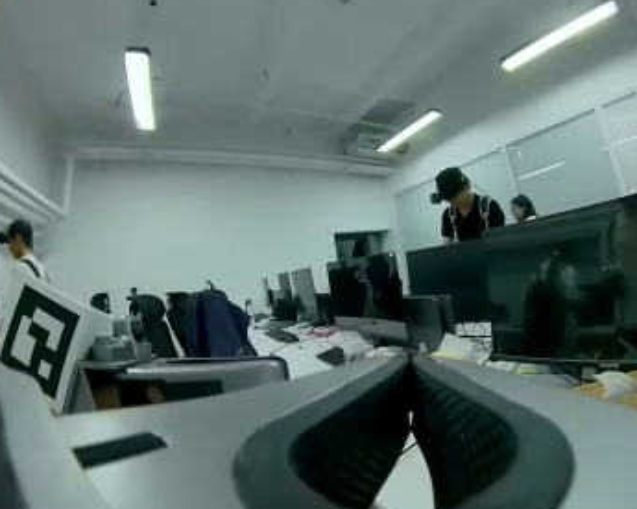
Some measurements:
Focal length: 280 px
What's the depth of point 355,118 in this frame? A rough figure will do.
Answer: 388 cm
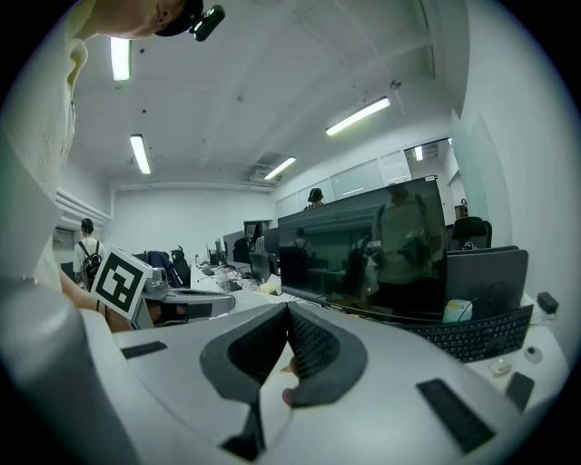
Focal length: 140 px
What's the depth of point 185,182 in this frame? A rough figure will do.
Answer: 306 cm
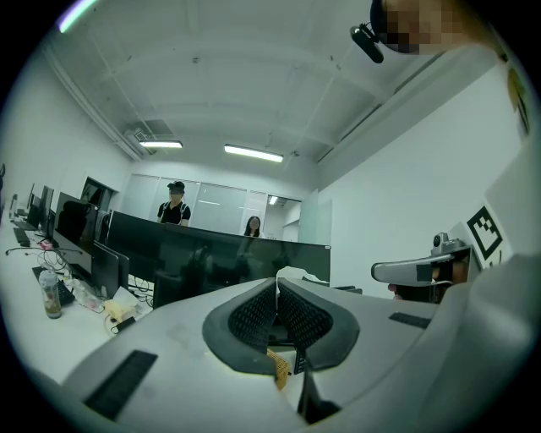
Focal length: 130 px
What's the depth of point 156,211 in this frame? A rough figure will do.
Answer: 244 cm
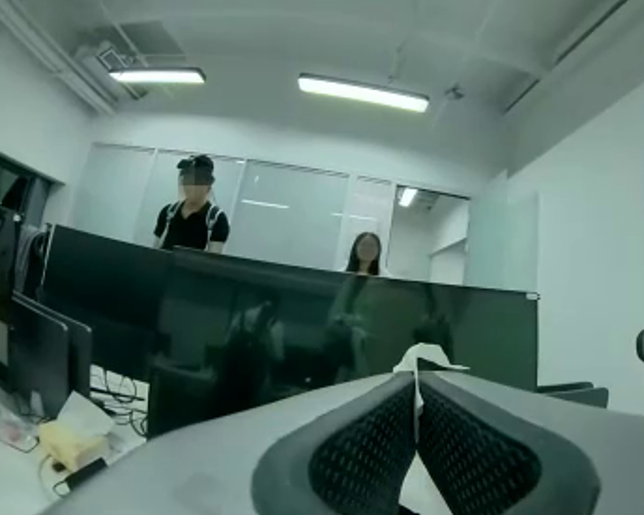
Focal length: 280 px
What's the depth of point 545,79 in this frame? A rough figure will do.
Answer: 191 cm
